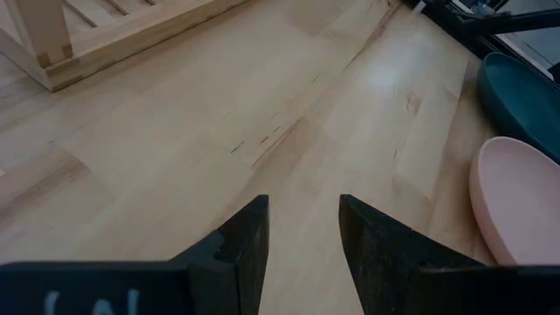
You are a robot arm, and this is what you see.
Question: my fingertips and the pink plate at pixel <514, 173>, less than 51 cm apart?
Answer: Yes.

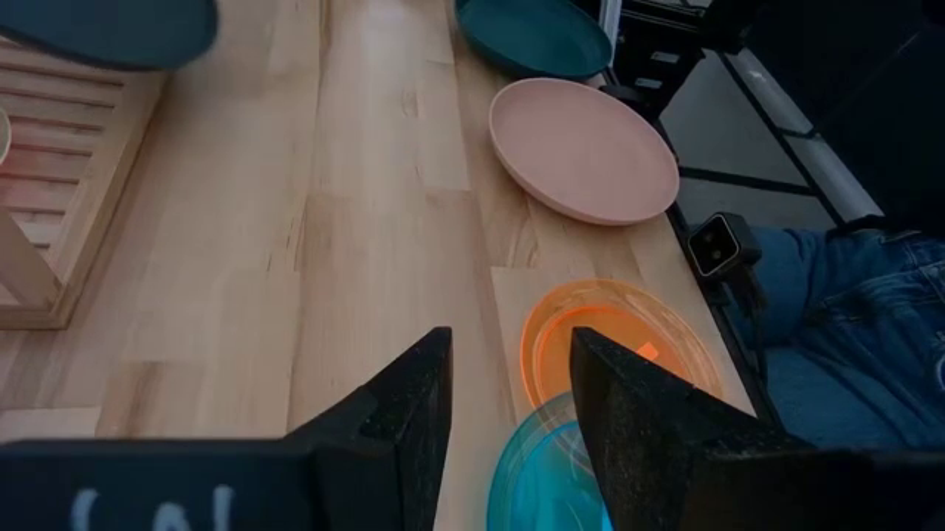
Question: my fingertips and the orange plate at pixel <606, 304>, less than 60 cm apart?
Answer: Yes.

